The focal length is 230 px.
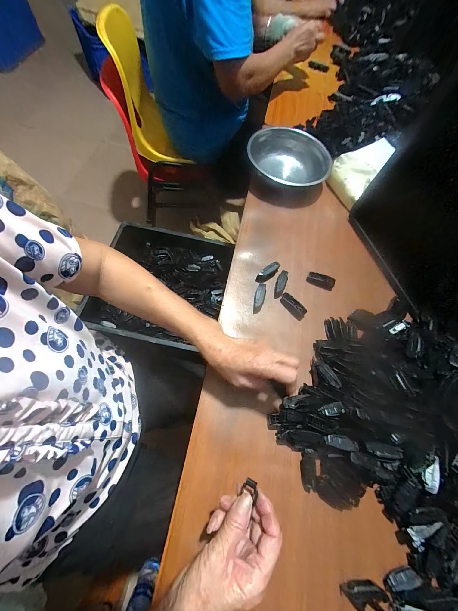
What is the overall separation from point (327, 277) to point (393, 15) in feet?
5.882

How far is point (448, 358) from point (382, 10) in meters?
1.915

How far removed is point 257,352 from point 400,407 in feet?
0.785

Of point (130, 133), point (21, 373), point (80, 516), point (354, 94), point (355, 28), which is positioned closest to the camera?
point (21, 373)

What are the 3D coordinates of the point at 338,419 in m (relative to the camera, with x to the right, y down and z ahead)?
(0.165, 0.171, 0.342)

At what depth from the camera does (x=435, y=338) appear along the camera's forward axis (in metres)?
0.420

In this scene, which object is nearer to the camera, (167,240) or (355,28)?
(167,240)

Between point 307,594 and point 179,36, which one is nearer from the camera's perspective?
point 307,594

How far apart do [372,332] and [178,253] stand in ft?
2.407

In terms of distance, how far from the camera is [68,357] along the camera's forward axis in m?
0.268

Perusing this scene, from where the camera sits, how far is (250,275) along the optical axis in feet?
1.537

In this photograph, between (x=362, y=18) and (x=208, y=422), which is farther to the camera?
(x=362, y=18)

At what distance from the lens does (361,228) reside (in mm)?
544

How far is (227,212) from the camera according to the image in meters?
1.150

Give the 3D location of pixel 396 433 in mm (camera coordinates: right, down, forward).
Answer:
(243, 186, 329)

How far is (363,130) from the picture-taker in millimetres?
662

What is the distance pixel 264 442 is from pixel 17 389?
1.040 ft

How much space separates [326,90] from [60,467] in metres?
1.355

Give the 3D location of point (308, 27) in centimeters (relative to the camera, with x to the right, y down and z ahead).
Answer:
(25.8, -90.1, 73.5)

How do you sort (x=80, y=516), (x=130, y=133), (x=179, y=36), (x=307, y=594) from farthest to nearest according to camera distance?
(x=130, y=133) → (x=179, y=36) → (x=80, y=516) → (x=307, y=594)

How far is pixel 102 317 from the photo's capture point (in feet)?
2.553

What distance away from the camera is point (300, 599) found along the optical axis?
28.7cm

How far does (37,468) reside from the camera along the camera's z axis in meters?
0.226
